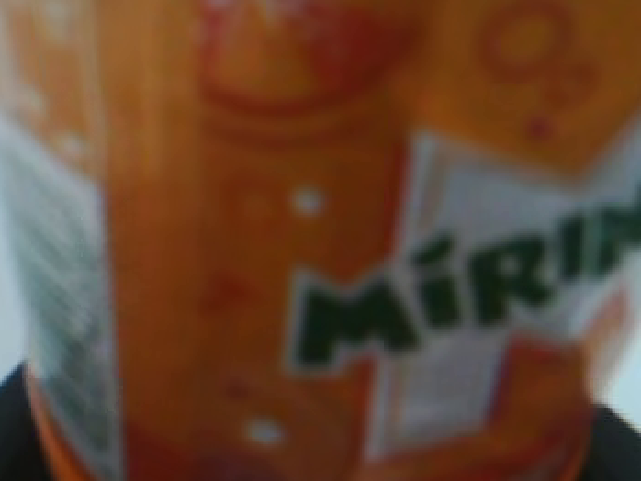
<question>i need the depth for the surface at (603,390)
(A) 11.1 centimeters
(B) 22.6 centimeters
(C) 2.7 centimeters
(D) 5.4 centimeters</question>
<answer>B</answer>
<question>i need the depth for the surface at (614,434)
(A) 18.4 centimeters
(B) 34.7 centimeters
(C) 9.8 centimeters</question>
<answer>C</answer>
<question>i need the depth for the surface at (13,461)
(A) 14.3 centimeters
(B) 22.5 centimeters
(C) 9.1 centimeters</question>
<answer>C</answer>
